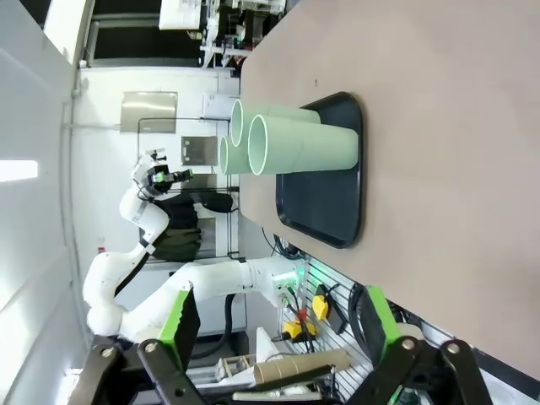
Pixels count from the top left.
How wide do my fingers need to spread to hold the pale mint-green cup at (283, 145) in inches?
Answer:
2.8 inches
